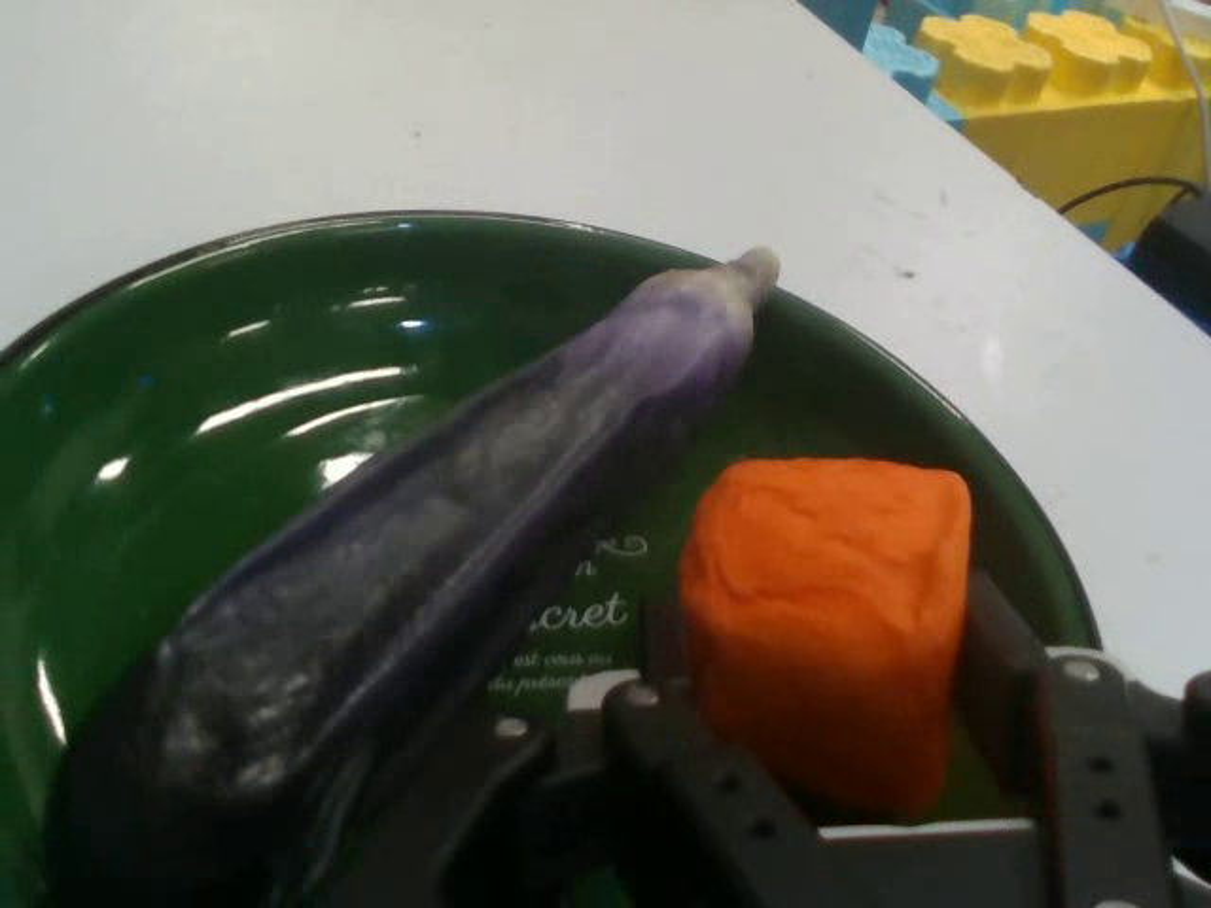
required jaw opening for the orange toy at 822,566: 38 mm
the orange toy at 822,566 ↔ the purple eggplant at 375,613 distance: 72 mm
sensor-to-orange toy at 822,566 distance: 167 mm
